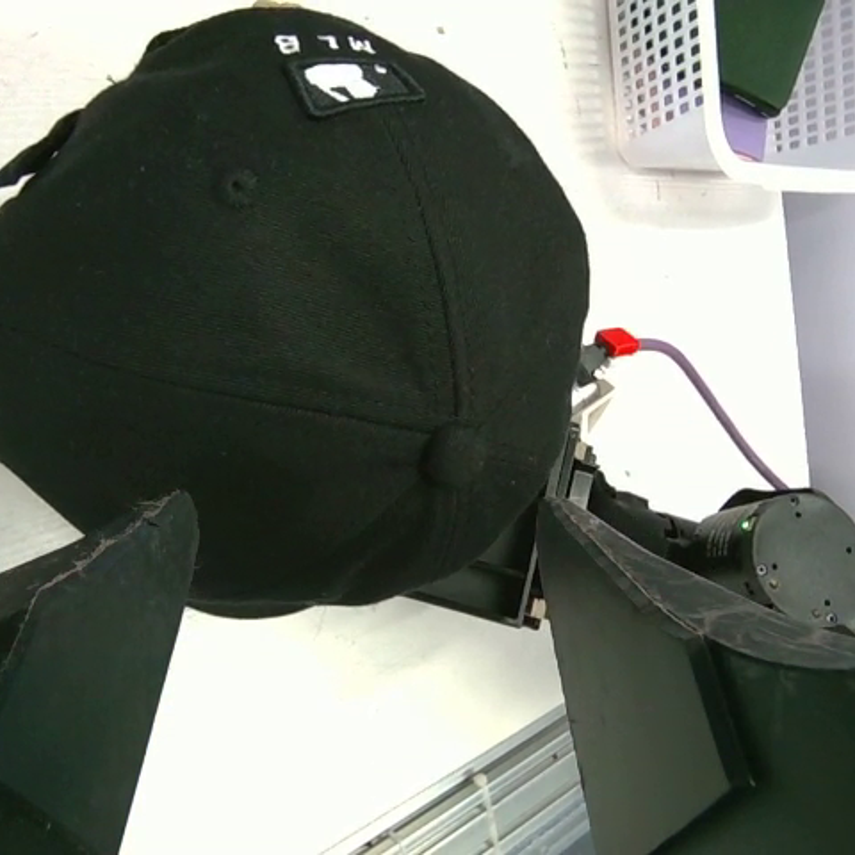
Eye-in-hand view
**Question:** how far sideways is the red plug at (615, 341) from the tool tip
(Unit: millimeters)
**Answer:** 127 mm to the right

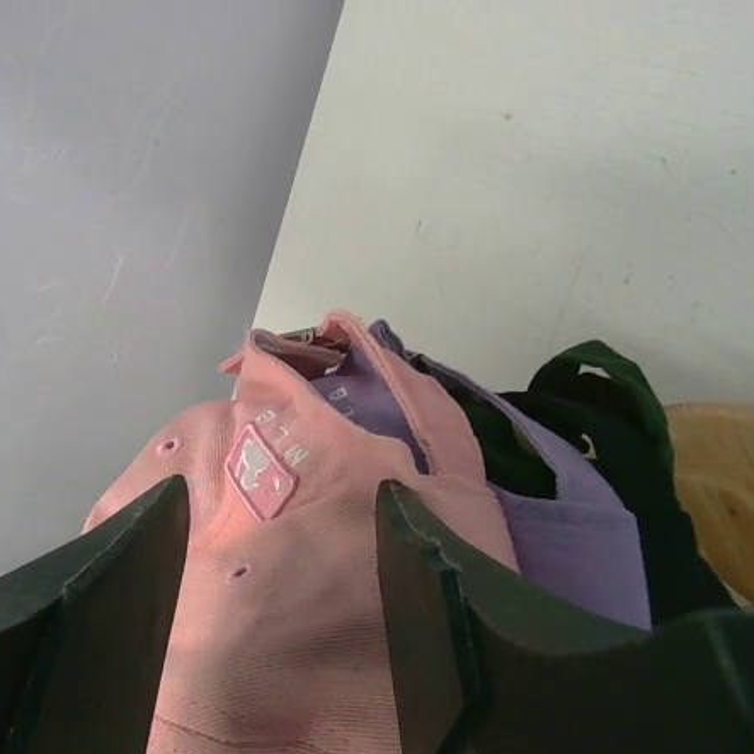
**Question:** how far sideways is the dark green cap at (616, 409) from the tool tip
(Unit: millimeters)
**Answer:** 93 mm to the right

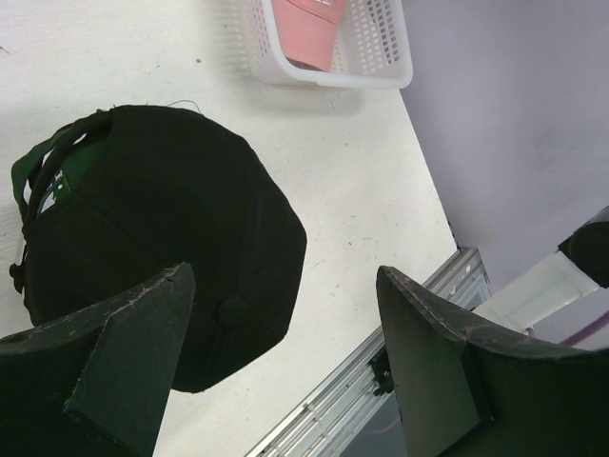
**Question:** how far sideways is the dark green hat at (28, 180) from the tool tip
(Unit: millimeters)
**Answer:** 168 mm to the left

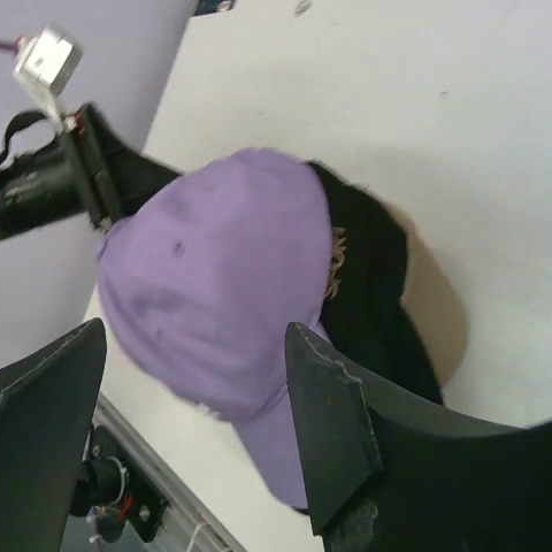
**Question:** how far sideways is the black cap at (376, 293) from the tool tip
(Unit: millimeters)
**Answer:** 107 mm to the right

